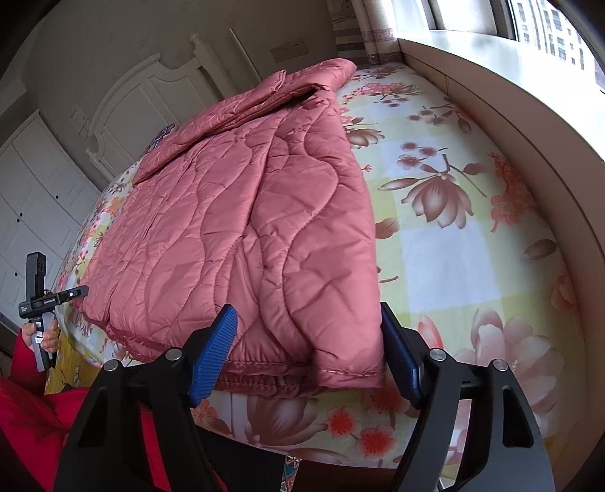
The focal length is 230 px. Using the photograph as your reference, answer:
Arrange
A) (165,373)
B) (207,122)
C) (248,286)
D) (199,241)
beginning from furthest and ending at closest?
(207,122), (199,241), (248,286), (165,373)

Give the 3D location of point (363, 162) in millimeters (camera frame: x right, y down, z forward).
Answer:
(52, -75, 185)

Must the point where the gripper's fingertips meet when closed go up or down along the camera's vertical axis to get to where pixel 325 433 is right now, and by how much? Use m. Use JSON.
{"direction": "down", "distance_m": 0.053}

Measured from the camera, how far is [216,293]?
0.129 metres

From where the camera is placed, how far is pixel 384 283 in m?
0.121

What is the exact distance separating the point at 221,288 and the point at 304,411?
8.3 cm

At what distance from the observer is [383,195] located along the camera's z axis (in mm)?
156

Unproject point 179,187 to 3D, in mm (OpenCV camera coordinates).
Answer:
(-163, -80, 264)

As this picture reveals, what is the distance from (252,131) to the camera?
267 millimetres

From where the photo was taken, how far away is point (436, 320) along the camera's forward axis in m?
0.097

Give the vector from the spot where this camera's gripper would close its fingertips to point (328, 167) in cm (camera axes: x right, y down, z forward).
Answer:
(1.6, -9.5, 2.8)

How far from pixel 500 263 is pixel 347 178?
0.110 m

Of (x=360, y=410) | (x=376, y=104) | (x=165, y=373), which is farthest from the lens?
(x=376, y=104)

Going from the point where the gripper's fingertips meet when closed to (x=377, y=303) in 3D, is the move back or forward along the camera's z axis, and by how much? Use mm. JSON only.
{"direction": "back", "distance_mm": 32}

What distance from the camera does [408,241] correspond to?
5.05 inches

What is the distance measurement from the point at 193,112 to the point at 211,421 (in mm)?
1481

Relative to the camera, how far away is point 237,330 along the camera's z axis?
11.3 cm

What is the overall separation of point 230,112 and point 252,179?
22.2cm

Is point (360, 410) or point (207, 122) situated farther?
point (207, 122)

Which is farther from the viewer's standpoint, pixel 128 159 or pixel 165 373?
pixel 128 159

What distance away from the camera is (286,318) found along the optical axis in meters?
0.099

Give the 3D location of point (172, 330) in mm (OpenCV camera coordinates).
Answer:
(-86, 54, 128)

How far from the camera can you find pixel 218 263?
0.466ft

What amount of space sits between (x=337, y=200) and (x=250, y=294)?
0.233ft

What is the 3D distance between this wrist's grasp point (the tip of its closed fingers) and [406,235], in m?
0.076

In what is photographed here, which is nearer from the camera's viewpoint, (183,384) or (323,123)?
(183,384)

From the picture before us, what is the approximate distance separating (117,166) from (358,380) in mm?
2273
